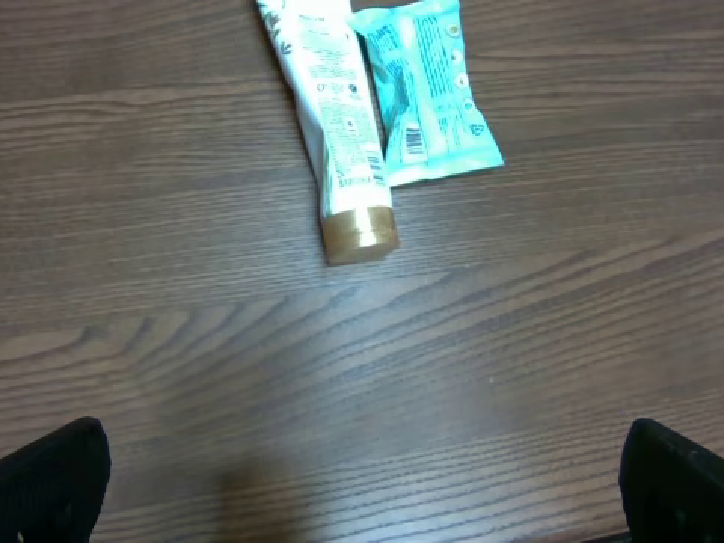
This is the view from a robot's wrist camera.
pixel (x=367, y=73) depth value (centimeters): 35.5
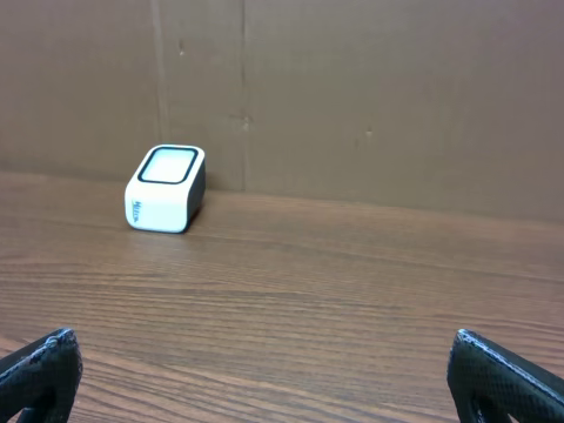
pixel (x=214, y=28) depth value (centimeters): 55.9
